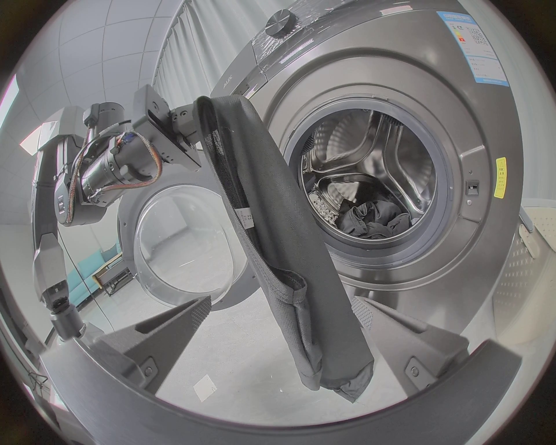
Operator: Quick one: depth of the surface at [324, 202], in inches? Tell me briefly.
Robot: The surface at [324, 202] sits about 23.4 inches away.
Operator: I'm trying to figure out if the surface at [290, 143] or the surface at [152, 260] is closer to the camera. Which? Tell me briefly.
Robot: The surface at [290, 143], by the look of it.
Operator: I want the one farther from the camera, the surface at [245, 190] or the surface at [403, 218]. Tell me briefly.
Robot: The farther one is the surface at [403, 218].
